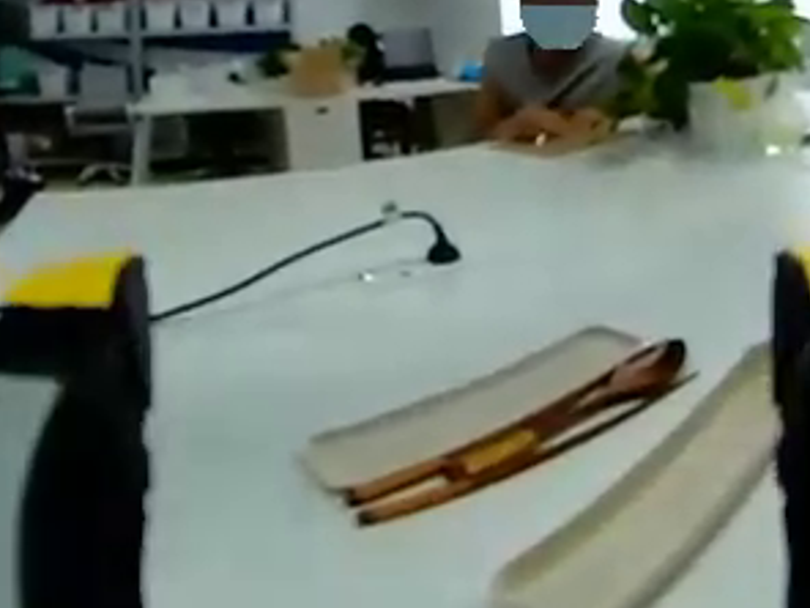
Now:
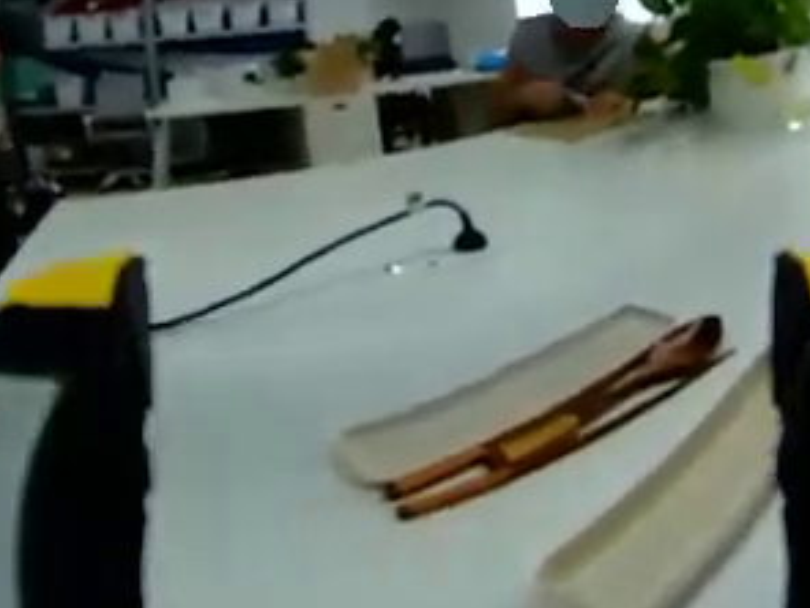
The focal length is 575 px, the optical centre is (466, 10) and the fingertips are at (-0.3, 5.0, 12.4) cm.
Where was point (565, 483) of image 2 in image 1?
[522, 496]
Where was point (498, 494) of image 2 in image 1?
[456, 505]
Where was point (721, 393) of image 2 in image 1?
[684, 412]
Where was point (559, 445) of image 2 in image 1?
[518, 459]
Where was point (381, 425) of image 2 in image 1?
[349, 433]
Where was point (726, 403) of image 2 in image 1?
[690, 421]
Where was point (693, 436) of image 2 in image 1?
[654, 454]
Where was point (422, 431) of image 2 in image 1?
[388, 439]
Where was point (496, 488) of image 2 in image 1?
[455, 499]
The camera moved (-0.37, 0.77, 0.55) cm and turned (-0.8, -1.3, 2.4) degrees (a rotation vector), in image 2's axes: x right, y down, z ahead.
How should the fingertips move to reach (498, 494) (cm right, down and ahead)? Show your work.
Match in image 1: (456, 505)
Lens distortion: too large to triangulate
Depth by eye ≈ 20.6 cm
Right of the camera ≈ 1.5 cm
Down from the camera ≈ 23.7 cm
From the fingertips = (right, down, depth) − fingertips = (1.5, 23.7, 20.6) − (-0.3, 5.0, 12.4) = (1.8, 18.7, 8.2) cm
Between the fingers? no
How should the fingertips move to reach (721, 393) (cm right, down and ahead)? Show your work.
Match in image 1: (684, 412)
Lens distortion: too large to triangulate
Depth by eye ≈ 25.7 cm
Right of the camera ≈ 14.9 cm
Down from the camera ≈ 22.4 cm
From the fingertips = (right, down, depth) − fingertips = (14.9, 22.4, 25.7) − (-0.3, 5.0, 12.4) = (15.2, 17.4, 13.3) cm
Between the fingers? no
